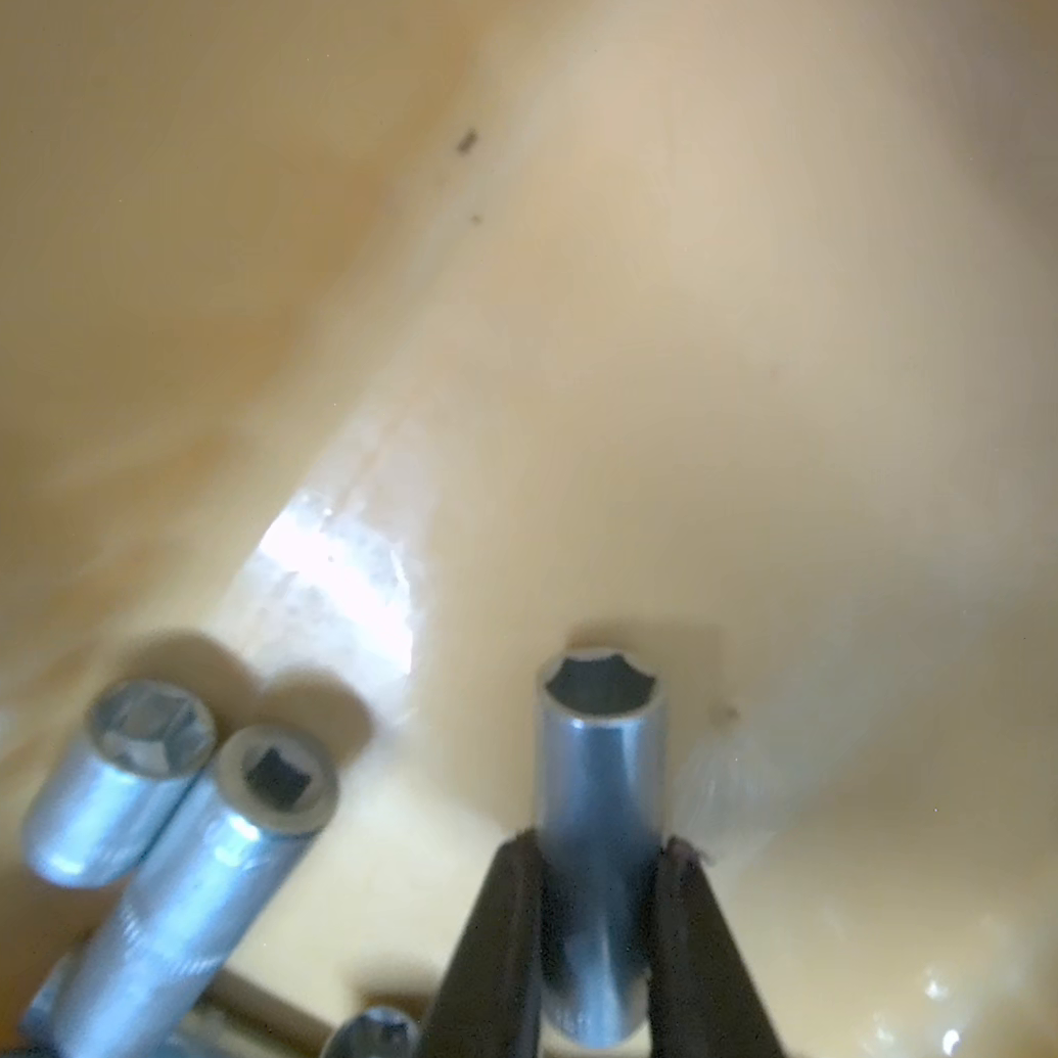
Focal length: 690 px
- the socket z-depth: 8.4 cm
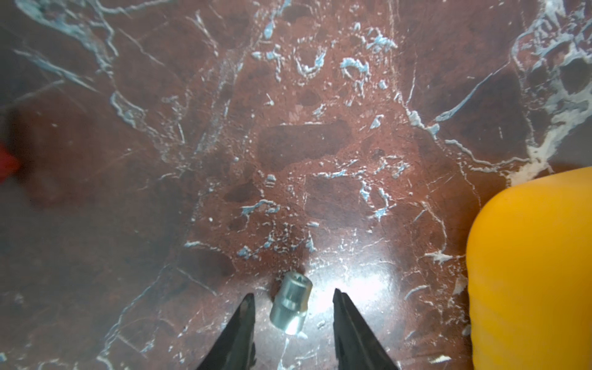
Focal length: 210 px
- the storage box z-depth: 9.2 cm
